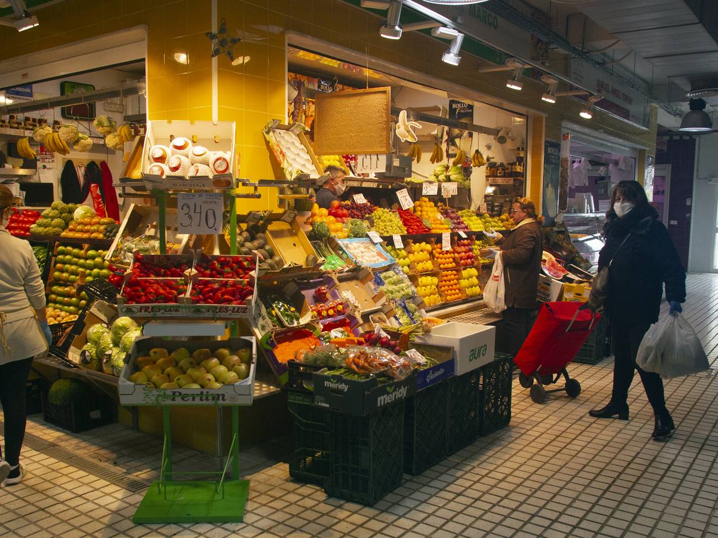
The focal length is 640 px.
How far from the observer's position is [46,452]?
4.49 m

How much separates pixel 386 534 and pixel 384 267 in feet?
11.1

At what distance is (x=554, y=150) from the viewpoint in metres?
10.8

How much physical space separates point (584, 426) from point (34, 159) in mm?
8941

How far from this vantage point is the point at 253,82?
5.30 metres

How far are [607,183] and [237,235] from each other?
12698 mm

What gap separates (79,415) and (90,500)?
128 cm

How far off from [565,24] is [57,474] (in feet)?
30.7

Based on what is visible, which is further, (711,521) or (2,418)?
(2,418)

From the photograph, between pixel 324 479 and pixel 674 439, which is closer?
pixel 324 479

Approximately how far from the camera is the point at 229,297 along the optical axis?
3.86 metres

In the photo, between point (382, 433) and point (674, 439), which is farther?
point (674, 439)

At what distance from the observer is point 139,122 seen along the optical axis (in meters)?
6.69

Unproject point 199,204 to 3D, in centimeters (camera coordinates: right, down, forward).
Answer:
(-106, -43, 419)

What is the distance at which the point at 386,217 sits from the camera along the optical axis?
766 cm

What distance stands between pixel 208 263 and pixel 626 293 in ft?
10.7

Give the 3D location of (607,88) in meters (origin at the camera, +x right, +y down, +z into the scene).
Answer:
(4.58, -3.34, 11.81)

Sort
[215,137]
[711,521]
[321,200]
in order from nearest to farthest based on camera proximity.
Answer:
[711,521] < [215,137] < [321,200]

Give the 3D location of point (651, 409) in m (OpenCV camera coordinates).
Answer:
(2.70, 1.30, 5.94)

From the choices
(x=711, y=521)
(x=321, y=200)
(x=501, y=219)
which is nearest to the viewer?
(x=711, y=521)

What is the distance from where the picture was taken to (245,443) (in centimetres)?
462

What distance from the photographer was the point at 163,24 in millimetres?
5278

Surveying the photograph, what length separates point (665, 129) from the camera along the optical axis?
19.1 metres
